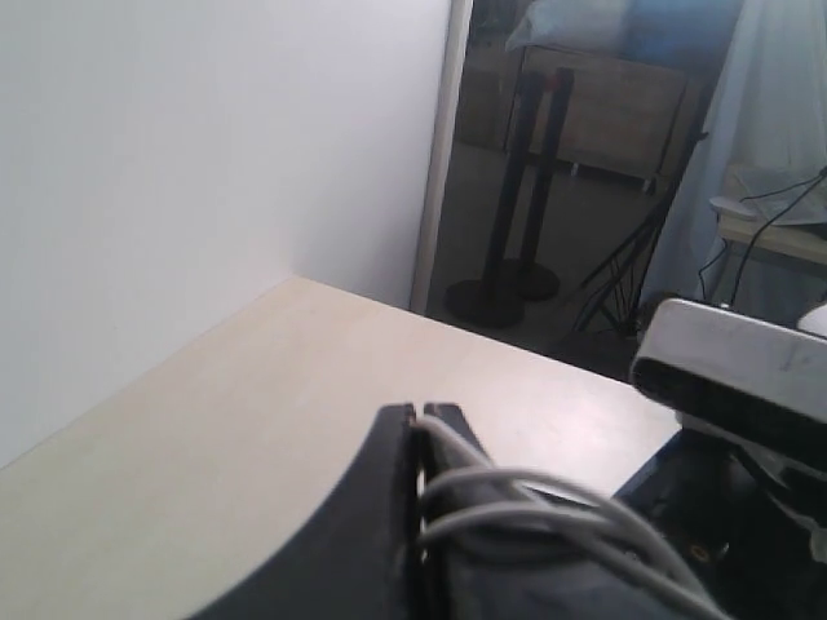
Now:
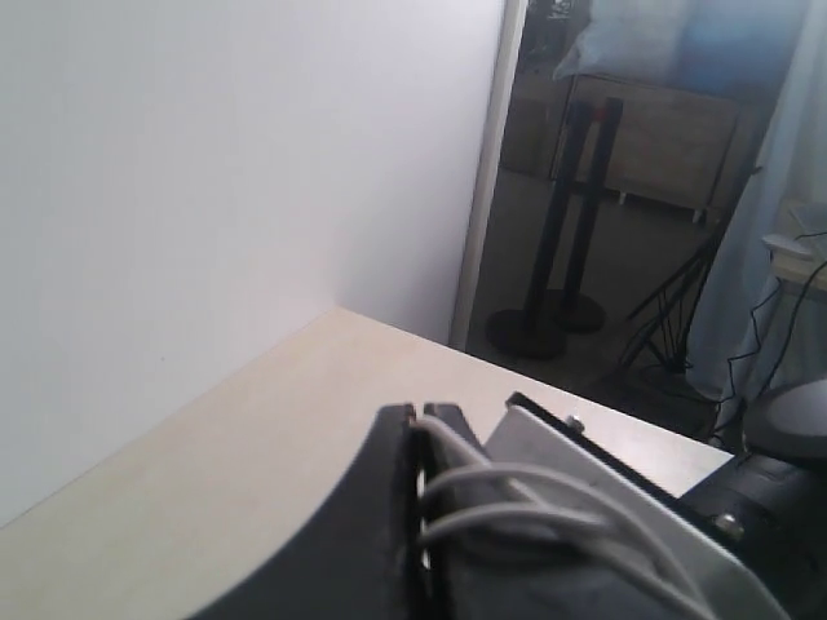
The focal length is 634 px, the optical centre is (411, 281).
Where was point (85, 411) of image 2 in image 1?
[36, 383]
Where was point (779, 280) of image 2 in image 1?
[725, 242]
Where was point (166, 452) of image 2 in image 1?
[123, 423]
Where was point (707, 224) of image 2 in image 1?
[656, 192]
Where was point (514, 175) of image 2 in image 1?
[469, 147]
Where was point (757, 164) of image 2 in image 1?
[704, 130]
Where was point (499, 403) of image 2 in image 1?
[460, 362]
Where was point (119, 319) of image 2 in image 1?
[67, 287]
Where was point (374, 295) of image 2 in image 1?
[332, 264]
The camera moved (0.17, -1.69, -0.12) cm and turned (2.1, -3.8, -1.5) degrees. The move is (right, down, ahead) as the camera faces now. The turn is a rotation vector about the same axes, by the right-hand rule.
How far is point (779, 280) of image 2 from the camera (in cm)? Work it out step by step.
In image 1: (725, 242)
Lens distortion: small
With the camera's turn undone = (725, 242) rotated by (-2.1, 3.8, 1.5) degrees = (779, 273)
Disparity in y = 273 - 280 = -7 px, too small to triangulate
Depth by eye: about 147.9 cm
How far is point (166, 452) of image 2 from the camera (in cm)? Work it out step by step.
In image 1: (123, 423)
Lens distortion: small
With the camera's turn undone = (123, 423) rotated by (-2.1, 3.8, 1.5) degrees = (166, 436)
Disparity in y = 436 - 452 = -16 px
Pixels from centre = 436 - 281 = 155 px
Depth = (focal length * move down - pixels from centre * move ahead) / disparity = (634 * (-1.69) - 155 * (-0.12)) / (-16) = (-1071.46 - (-18.6)) / (-16) = -1052.86 / (-16) = 65.8 cm
